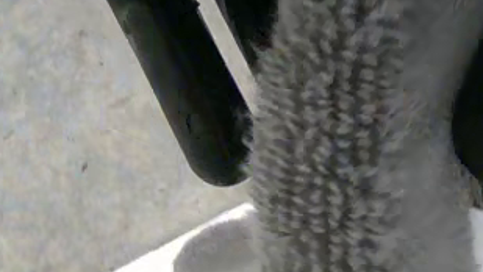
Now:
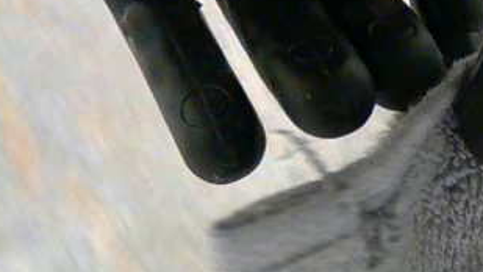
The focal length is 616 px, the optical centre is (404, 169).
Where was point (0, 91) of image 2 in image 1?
out of view
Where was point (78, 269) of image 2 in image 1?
out of view
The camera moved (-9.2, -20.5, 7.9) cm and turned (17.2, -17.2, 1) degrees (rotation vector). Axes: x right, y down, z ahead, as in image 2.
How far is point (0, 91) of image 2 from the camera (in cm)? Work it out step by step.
Same point in image 1: out of view, so can't triangulate
Estimated depth ≈ 51.2 cm
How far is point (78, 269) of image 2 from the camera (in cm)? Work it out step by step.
Same point in image 1: out of view, so can't triangulate
Estimated depth ≈ 50.4 cm
